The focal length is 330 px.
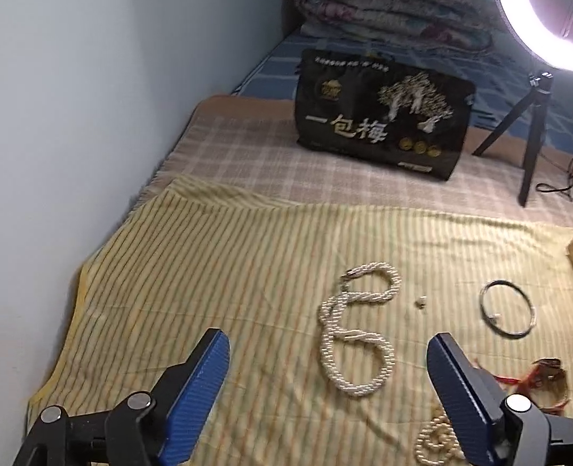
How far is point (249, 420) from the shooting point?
0.230 metres

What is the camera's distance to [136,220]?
0.362m

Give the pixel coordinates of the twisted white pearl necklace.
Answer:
[359,335]

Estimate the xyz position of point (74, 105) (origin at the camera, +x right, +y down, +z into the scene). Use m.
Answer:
(-0.222, -0.132, 0.271)

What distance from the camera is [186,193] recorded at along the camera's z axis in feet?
1.292

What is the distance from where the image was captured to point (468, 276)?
31.7cm

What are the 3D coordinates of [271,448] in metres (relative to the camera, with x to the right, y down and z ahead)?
(-0.016, 0.164, 0.214)

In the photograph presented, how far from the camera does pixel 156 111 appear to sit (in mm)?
429

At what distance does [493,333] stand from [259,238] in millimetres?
264

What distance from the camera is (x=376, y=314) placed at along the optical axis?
0.292 metres

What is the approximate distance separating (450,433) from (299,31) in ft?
4.047

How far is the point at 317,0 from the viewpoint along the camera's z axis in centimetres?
89.5

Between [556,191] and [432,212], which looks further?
[556,191]

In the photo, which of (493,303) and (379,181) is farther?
(379,181)

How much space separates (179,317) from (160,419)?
235 millimetres

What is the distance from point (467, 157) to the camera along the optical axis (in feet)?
1.564

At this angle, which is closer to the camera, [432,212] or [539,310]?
[539,310]

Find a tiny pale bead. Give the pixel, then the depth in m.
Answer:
[421,303], 0.295 m

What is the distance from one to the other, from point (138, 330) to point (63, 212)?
14.6cm
